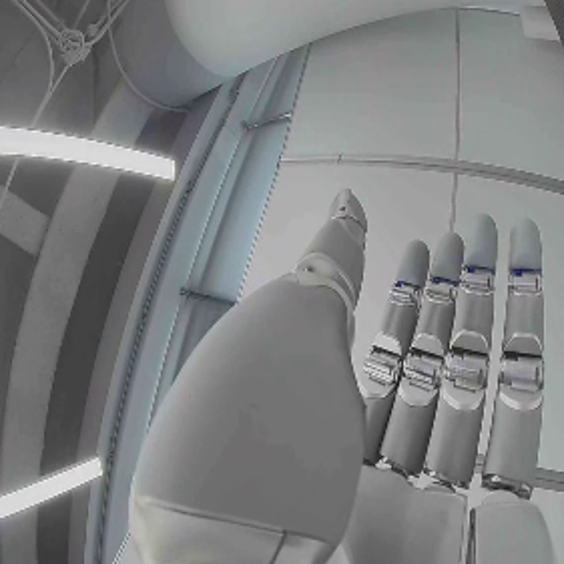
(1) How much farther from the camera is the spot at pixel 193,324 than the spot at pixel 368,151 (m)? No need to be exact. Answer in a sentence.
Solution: The spot at pixel 193,324 is more remote from the camera than the spot at pixel 368,151 by 0.7 metres.
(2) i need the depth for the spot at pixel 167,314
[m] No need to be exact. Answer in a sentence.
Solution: The spot at pixel 167,314 lies at roughly 1.7 metres from the camera.
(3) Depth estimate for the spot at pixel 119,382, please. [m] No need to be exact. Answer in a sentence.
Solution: From the viewpoint of this photo, the spot at pixel 119,382 is 1.4 metres away.
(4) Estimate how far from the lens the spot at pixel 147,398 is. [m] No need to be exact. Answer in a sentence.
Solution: The camera's distance to the spot at pixel 147,398 comes out to 1.6 metres.
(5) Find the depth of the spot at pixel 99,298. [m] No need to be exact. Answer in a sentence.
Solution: Relative to the camera, the spot at pixel 99,298 sits at a depth of 1.5 metres.
